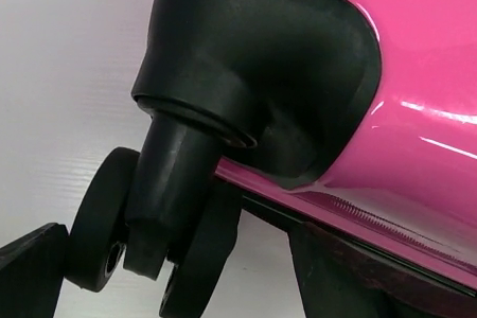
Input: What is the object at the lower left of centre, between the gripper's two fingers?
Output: It is a black twin caster wheel.
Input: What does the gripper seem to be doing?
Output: Reaching for a suitcase wheel
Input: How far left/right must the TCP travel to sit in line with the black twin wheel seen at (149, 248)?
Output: 0.9 centimetres to the left
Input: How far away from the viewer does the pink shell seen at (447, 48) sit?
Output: 10.6 centimetres
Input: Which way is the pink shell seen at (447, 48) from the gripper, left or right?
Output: Right
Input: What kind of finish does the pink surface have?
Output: It is smooth and glossy, with bright streaks of reflected light.
